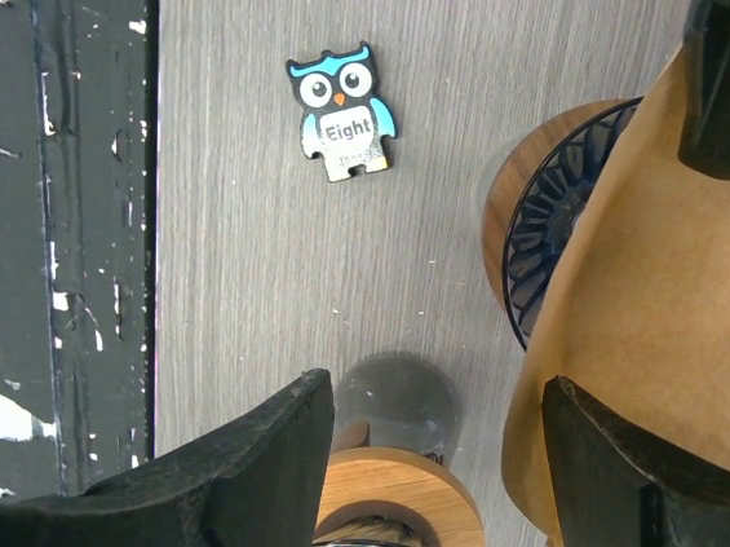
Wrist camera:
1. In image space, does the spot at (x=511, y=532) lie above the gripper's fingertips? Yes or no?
No.
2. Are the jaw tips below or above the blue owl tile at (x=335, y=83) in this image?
Below.
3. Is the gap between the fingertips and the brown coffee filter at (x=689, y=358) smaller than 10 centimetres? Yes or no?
Yes.
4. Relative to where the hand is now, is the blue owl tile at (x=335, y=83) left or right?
Left.
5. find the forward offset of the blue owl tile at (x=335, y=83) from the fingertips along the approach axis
21.7 centimetres.
